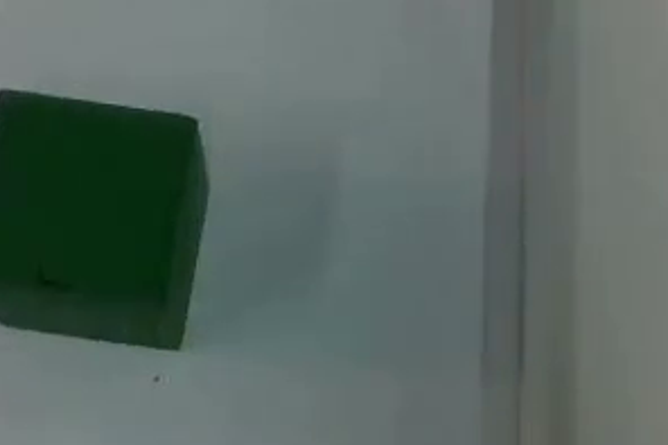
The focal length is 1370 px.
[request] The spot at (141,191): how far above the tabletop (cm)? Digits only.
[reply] 5.1
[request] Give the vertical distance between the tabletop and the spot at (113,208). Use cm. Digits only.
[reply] 5.1
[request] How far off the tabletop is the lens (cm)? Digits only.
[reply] 35.2
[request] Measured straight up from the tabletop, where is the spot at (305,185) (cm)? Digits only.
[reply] 0.0
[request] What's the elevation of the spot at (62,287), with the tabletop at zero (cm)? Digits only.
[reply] 4.8
